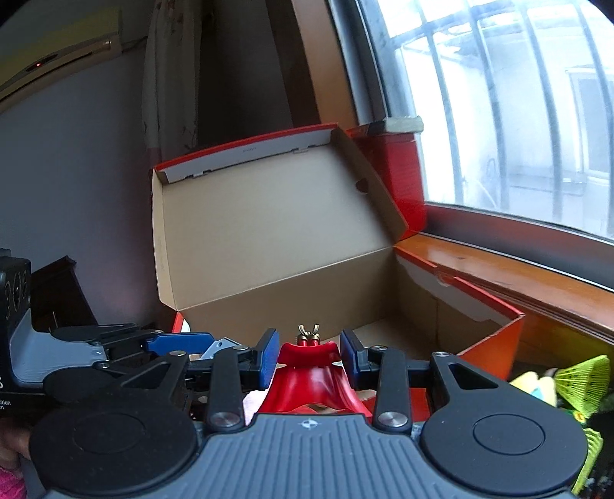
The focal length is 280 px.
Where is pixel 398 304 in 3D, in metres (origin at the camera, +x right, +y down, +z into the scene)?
(0.142, 0.060, 0.443)

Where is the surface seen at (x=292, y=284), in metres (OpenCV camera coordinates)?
(-0.024, 0.022, 0.384)

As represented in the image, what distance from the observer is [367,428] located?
5.2cm

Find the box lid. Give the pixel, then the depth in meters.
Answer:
(268, 215), 0.420 meters

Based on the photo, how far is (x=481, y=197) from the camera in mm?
504

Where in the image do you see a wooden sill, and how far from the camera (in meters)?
(510, 269), 0.323 meters

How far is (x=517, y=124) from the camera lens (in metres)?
0.363

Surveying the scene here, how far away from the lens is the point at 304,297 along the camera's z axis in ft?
1.302

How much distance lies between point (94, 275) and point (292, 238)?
3.788ft

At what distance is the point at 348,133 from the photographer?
466 mm

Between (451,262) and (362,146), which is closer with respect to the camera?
(451,262)

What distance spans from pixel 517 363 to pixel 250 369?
1.104 feet

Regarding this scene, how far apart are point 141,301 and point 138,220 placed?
1.259 ft

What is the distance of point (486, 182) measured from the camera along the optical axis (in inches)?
18.85

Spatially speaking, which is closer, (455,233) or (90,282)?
(455,233)

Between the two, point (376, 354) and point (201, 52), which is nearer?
point (376, 354)

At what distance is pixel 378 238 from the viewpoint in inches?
16.39

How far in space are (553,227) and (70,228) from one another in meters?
1.573

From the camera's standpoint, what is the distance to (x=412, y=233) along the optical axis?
20.01 inches

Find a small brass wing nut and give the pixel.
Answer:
(306,334)
